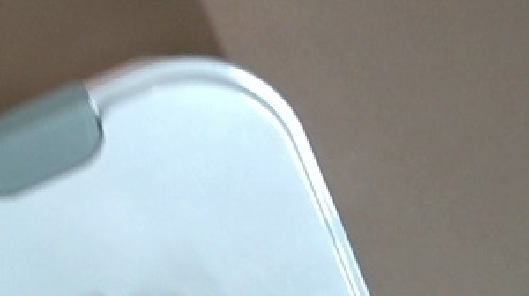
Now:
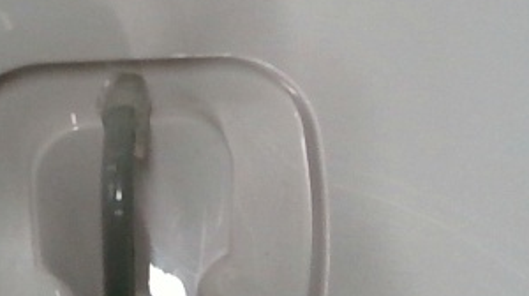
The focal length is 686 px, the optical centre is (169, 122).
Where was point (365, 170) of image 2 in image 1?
out of view
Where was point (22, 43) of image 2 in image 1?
out of view
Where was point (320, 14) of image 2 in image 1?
out of view
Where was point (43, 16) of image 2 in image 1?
out of view
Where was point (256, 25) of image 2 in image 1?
out of view
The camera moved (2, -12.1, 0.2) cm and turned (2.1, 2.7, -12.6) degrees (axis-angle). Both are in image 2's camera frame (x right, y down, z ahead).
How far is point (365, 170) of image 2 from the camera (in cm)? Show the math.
Same point in image 1: out of view, so can't triangulate
Estimated depth ≈ 17.0 cm
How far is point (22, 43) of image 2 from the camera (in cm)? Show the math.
Same point in image 1: out of view, so can't triangulate
Estimated depth ≈ 15.7 cm
